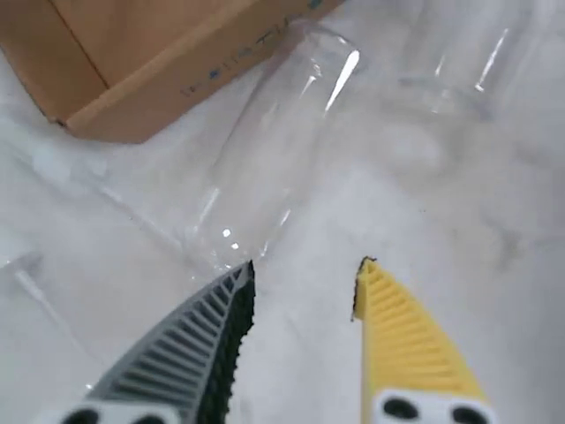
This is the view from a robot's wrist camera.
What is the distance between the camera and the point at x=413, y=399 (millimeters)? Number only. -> 77
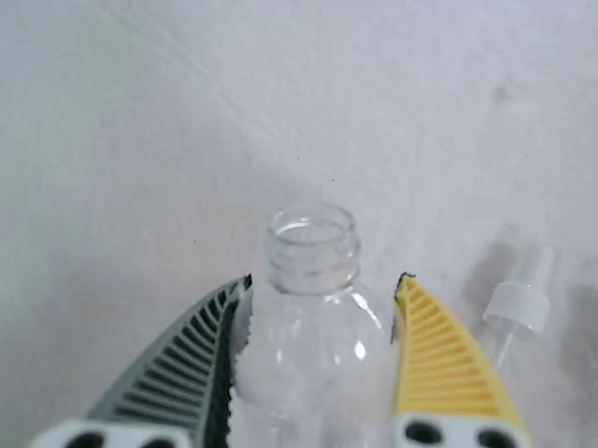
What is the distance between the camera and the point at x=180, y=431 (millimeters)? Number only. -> 76
